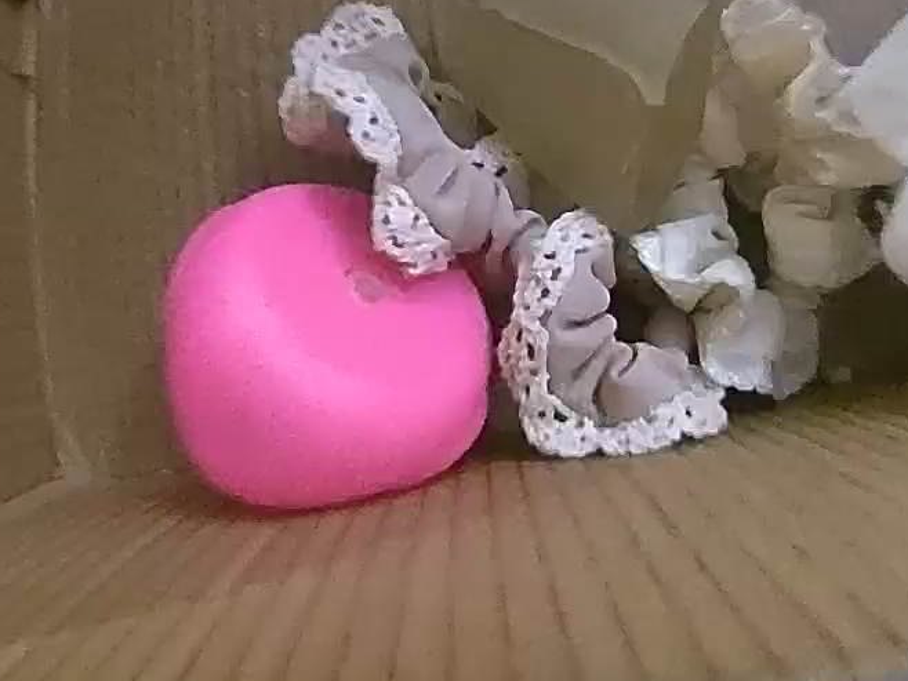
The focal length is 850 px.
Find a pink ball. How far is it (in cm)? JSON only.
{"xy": [326, 379], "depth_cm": 9.6}
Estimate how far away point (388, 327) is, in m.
0.103
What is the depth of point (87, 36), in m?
0.139
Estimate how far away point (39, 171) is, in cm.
13.7
